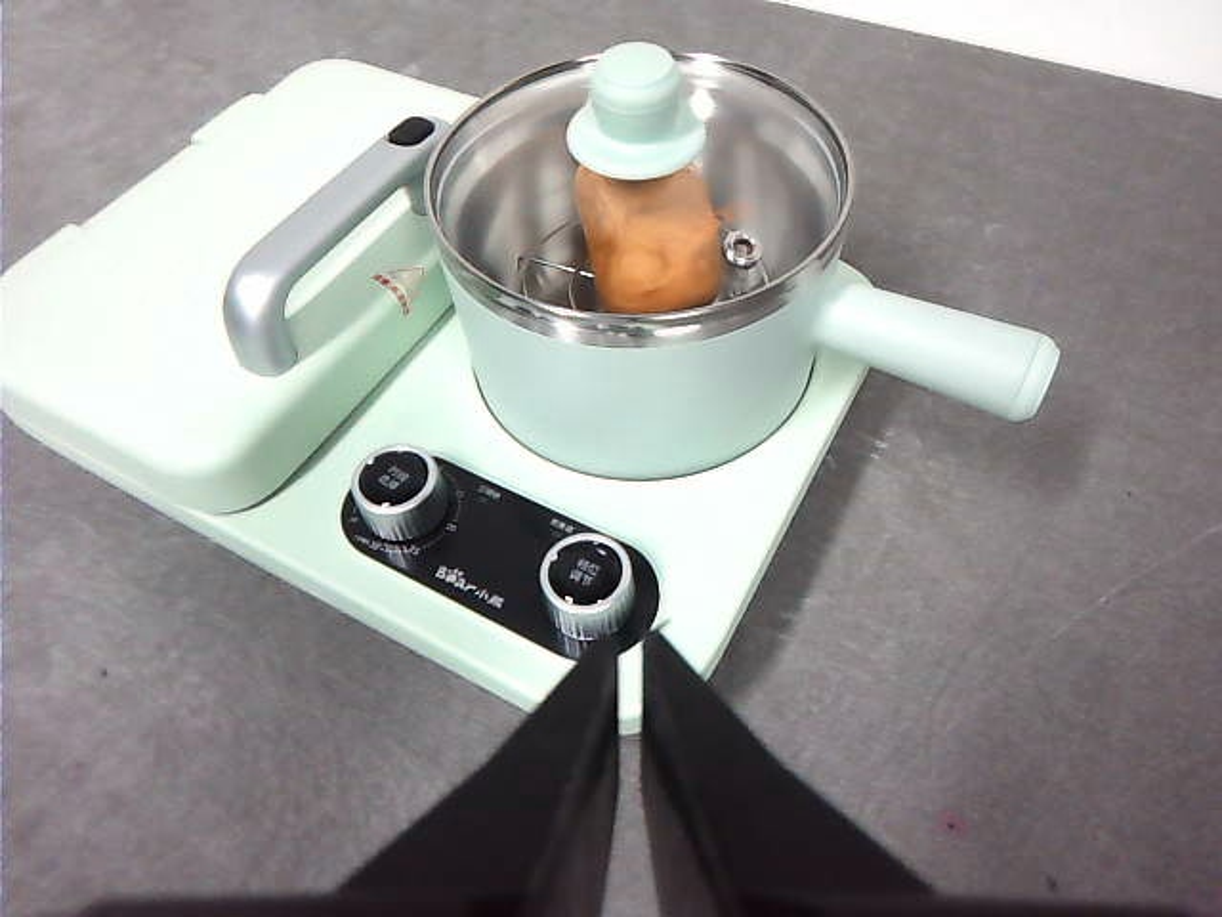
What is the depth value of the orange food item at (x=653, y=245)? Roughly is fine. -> 32 centimetres.
